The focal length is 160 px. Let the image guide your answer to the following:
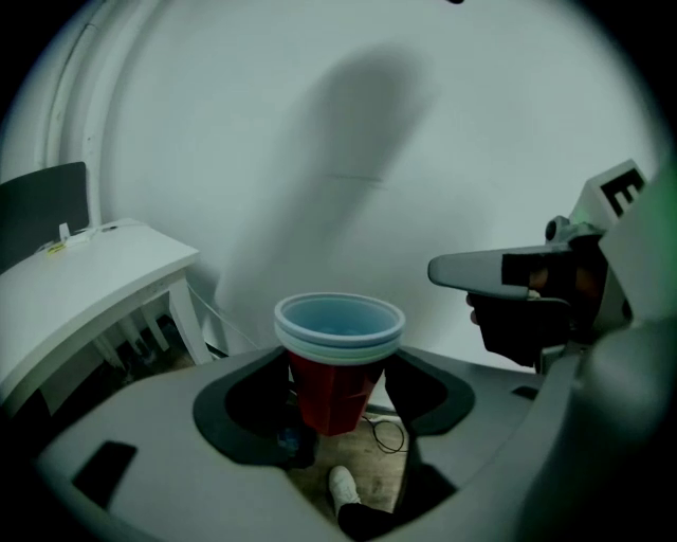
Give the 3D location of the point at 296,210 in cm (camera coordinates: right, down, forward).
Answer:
(-9.7, -13.9, 34.9)

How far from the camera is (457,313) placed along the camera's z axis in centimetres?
38.6

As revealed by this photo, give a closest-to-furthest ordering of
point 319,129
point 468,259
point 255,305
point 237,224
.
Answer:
point 468,259, point 319,129, point 237,224, point 255,305

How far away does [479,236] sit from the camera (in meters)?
0.30

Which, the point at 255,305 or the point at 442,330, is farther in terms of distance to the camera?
the point at 255,305

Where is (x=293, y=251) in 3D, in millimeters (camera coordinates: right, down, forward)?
(-115, -48, 395)

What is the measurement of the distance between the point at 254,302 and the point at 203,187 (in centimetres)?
39.6

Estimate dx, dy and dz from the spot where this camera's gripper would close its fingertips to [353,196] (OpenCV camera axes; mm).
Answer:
(23, -209, 207)

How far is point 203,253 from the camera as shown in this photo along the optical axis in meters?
0.45

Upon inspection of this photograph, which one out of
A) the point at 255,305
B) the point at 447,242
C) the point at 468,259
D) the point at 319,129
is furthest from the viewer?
the point at 255,305

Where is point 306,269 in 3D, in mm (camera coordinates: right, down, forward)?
(-85, -3, 409)

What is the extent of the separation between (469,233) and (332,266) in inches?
13.08

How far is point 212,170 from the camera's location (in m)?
0.34

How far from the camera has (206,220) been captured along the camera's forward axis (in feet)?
1.32

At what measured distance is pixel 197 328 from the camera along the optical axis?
36.5 cm

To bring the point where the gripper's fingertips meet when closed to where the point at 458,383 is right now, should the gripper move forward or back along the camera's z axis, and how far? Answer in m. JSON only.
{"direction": "back", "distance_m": 0.070}

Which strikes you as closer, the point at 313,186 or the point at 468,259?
the point at 468,259

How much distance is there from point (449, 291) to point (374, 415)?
798 millimetres

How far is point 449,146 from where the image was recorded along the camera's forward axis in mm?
239

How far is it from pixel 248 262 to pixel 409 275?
44.5cm

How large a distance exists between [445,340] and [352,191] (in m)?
0.51

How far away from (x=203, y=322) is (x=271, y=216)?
2.262ft

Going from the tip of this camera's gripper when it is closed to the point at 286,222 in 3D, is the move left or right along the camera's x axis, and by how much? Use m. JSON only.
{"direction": "left", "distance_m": 0.135}

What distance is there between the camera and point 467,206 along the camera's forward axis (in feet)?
0.91

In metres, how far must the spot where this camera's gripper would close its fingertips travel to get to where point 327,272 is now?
0.30

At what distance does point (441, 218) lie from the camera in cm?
30.0
